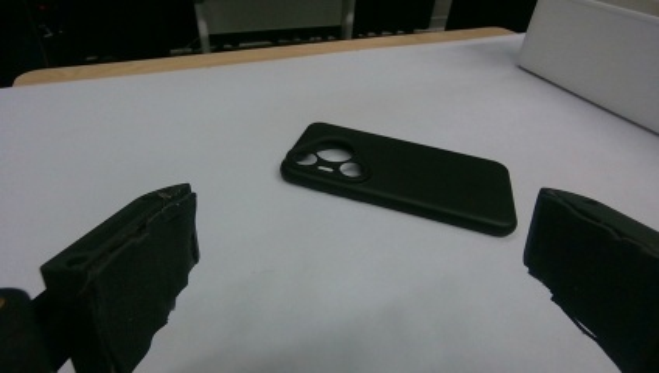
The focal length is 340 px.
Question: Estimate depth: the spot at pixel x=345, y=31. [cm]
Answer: Around 182.0 centimeters

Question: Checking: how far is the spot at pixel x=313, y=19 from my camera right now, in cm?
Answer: Around 176.3 centimeters

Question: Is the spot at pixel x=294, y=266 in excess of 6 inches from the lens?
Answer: Yes

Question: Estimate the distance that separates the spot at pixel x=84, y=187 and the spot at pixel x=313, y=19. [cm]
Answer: Around 177.2 centimeters

